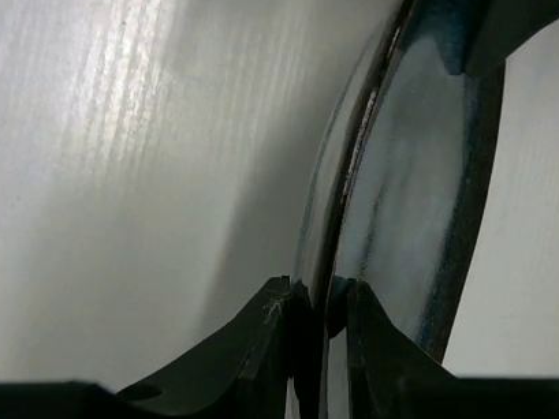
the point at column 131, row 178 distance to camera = 20.9 cm
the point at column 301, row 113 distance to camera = 22.5 cm
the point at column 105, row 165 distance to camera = 20.6 cm
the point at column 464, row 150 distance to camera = 21.9 cm
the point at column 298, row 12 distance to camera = 22.4 cm
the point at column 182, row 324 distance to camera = 21.6 cm
